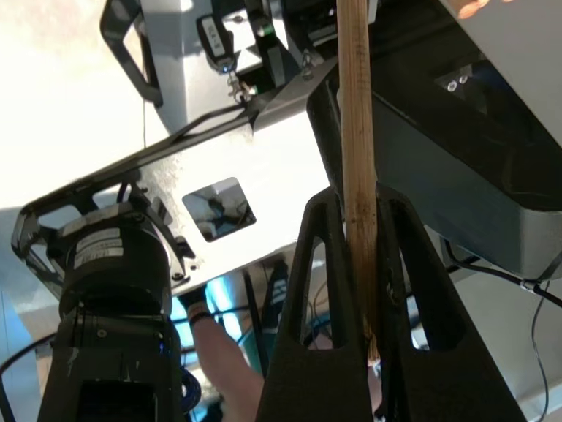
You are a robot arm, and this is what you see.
Are the camera and the spot at <131, 19> separated by more than 100 centimeters? Yes or no?
Answer: no
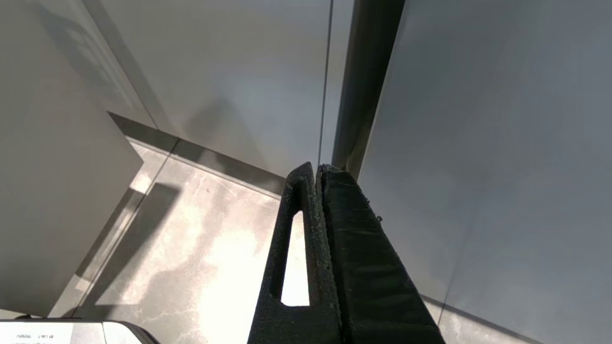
Are the camera and the spot at <111, 34> separated by more than 100 centimeters? Yes or no?
Answer: no
